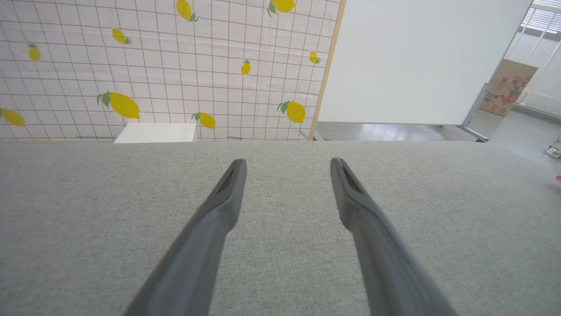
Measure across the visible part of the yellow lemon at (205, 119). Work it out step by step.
Actual span: about 8.1 cm
Edge pixels: (195, 113), (215, 125)
Span in the image = sqrt((215 - 195)^2 + (125 - 113)^2) = 23 px
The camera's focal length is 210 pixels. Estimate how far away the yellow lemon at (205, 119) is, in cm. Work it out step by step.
Distance = focal length * actual span / span in the image = 210 * 8.1 / 23 = 74.0 cm
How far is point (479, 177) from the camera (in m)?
0.316
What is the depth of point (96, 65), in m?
0.615
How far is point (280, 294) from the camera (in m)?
0.143
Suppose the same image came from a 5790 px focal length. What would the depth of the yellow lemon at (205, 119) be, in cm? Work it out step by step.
Distance = focal length * actual span / span in the image = 5790 * 8.1 / 23 = 2039.1 cm
